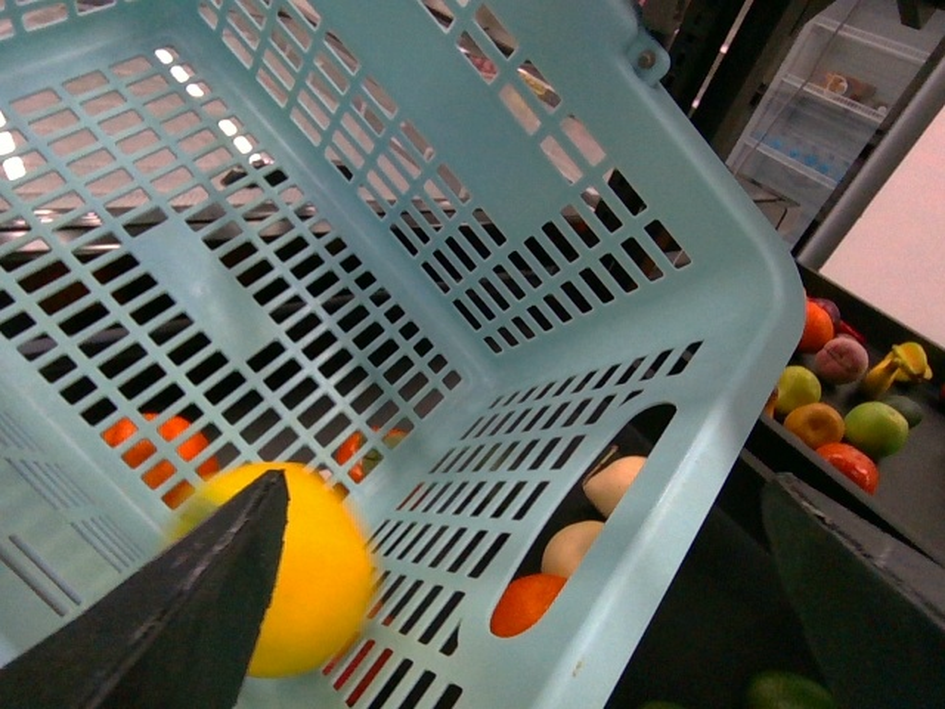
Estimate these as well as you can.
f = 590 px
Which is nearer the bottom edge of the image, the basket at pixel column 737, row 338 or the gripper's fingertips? the gripper's fingertips
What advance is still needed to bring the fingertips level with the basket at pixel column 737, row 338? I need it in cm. 13.7
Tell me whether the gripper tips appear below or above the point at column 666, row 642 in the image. above
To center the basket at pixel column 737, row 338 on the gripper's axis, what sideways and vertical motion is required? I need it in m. 0.100 to the right, then 0.043 down
